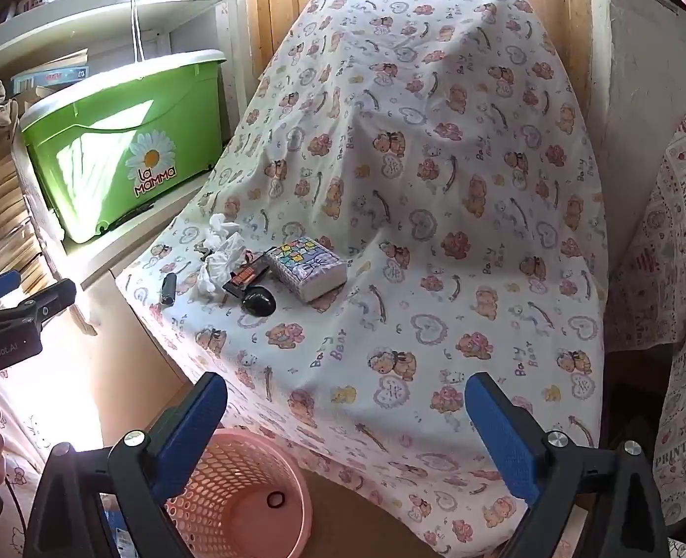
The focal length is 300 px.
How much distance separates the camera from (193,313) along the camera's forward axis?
285mm

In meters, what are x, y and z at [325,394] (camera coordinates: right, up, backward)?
(-0.013, -0.084, -0.211)

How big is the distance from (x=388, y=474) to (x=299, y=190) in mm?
353

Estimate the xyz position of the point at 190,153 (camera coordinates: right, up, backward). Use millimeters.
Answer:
(-321, 268, -544)

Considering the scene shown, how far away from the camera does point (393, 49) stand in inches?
13.30

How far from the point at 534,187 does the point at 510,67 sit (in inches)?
7.01

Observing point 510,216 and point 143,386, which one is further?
point 143,386

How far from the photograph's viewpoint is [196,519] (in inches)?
13.62

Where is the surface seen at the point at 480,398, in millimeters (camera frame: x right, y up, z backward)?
(49, -43, -94)

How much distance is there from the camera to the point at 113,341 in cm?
43.5

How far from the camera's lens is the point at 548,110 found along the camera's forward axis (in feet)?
0.968

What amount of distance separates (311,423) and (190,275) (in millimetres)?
230

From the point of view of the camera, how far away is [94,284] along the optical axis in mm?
384

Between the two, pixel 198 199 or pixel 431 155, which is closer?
pixel 431 155

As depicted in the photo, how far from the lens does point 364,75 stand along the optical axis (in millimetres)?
324

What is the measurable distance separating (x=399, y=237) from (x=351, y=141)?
12.3 centimetres

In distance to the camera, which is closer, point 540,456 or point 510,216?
point 540,456

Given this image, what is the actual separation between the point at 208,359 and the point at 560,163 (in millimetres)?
486

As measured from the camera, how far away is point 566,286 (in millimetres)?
279

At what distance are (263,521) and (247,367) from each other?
0.439 m

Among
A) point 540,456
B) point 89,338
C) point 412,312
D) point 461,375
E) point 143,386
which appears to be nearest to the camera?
point 540,456

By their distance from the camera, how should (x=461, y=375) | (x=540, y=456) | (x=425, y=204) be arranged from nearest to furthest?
(x=540, y=456)
(x=461, y=375)
(x=425, y=204)

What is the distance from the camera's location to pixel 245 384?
0.803 feet
